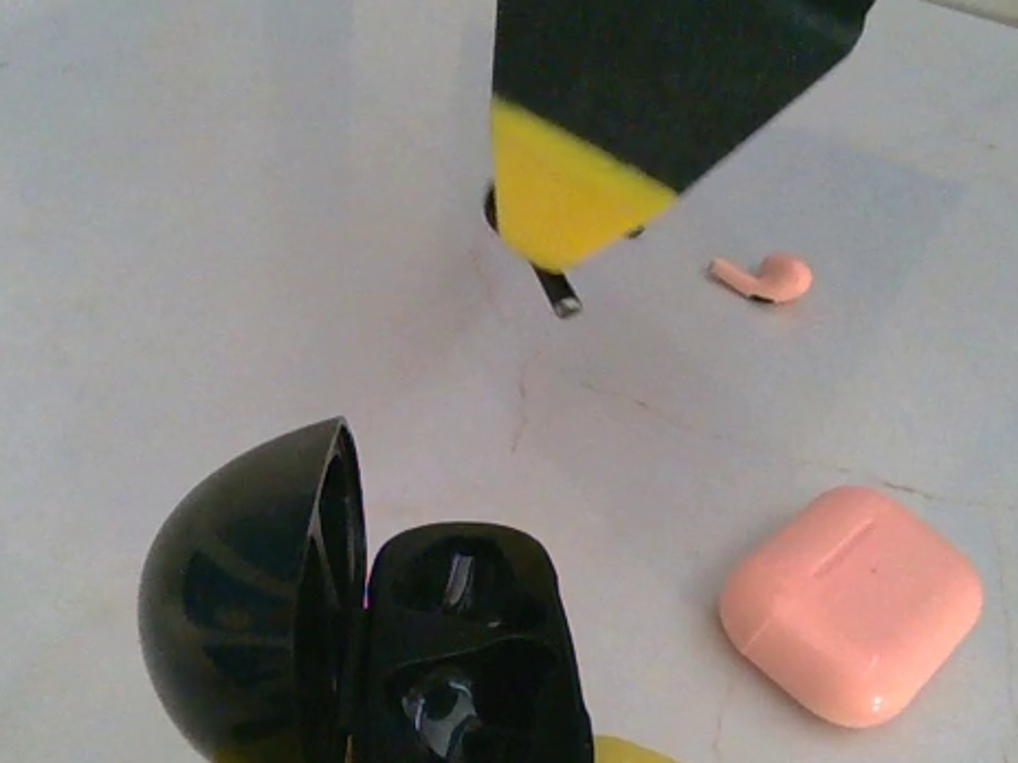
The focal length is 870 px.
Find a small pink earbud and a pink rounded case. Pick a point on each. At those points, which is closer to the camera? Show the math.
Small pink earbud: pixel (781, 280), depth ≈ 28.3 cm
Pink rounded case: pixel (854, 601), depth ≈ 18.6 cm
Compare the depths: 18.6 < 28.3
Closer: pink rounded case
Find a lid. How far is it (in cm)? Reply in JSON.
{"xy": [253, 568], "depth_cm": 6.6}
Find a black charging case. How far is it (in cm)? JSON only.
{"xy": [445, 667], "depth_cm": 8.0}
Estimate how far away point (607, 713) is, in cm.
18.3
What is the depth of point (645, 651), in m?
0.194
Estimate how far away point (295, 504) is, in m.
0.071
